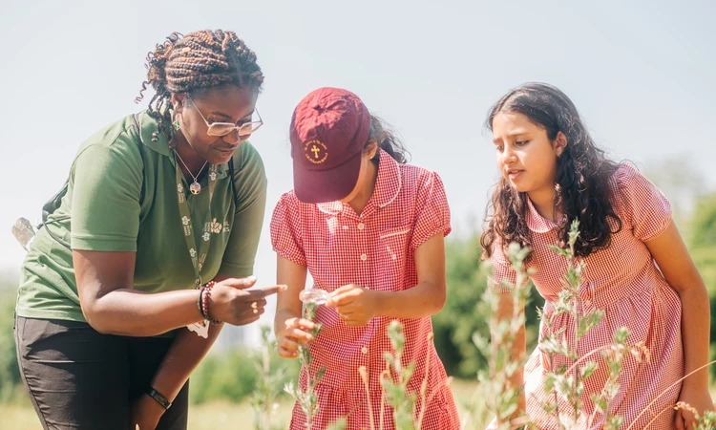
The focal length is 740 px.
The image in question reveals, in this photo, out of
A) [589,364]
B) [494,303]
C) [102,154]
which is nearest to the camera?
[494,303]

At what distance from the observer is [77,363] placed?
3.08 meters

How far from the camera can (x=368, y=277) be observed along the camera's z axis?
3143mm

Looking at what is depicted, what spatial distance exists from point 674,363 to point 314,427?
1.53m

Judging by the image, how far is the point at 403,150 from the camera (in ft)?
11.5

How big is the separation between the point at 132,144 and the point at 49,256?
650 millimetres

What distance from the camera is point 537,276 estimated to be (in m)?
3.28

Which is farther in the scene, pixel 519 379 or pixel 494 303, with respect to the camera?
pixel 519 379

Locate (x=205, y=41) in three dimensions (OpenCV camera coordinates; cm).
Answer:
(-67, -76, 328)

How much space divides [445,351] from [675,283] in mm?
16517

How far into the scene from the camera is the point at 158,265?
3.24 metres

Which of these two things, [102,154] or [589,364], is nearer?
[589,364]

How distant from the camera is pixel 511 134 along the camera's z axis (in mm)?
3209

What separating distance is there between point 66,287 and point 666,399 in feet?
8.38

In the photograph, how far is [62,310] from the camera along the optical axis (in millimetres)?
3141

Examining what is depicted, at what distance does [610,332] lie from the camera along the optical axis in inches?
125

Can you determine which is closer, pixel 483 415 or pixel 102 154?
pixel 483 415

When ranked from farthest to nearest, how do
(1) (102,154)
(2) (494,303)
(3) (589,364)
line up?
(1) (102,154), (3) (589,364), (2) (494,303)

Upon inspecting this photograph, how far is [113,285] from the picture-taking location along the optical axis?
2.94 meters

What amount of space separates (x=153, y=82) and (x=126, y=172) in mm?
633

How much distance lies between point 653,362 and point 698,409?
257 millimetres

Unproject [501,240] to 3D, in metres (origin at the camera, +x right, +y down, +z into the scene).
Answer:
(0.65, 0.11, 3.37)

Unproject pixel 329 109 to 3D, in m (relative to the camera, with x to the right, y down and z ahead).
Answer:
(-0.11, -0.41, 2.92)
